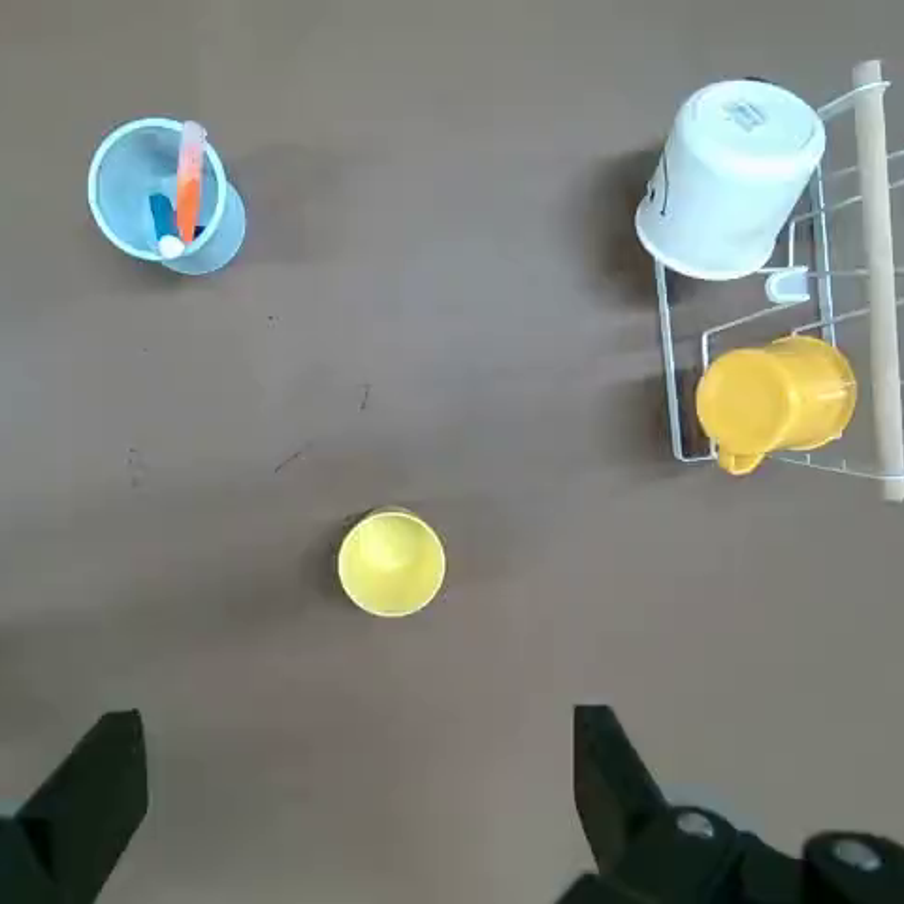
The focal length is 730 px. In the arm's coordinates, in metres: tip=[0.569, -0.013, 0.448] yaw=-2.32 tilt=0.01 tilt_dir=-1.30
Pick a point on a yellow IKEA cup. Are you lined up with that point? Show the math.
Yellow IKEA cup: pixel (776, 396)
Spot straight below the gripper: (392, 466)
Error right in the image: about 0.230 m
Error up in the image: about 0.058 m
Image right, in the arm's axes = (cos(yaw), sin(yaw)) = (cos(-2.32), sin(-2.32)) = (-0.681, -0.732)
Image up, in the arm's axes = (-sin(yaw), cos(yaw)) = (0.732, -0.681)
Move = error right * image right + error up * image up = 0.230 * (-0.681, -0.732) + 0.058 * (0.732, -0.681) = (-0.114, -0.208) m
New position = tip + move = (0.569, -0.013) + (-0.114, -0.208) = (0.455, -0.221) m
Distance to move = sqrt((-0.114)^2 + (-0.208)^2) = 0.237 m
Lined up (within 0.02 m)? 0.237 >= 0.02, so no
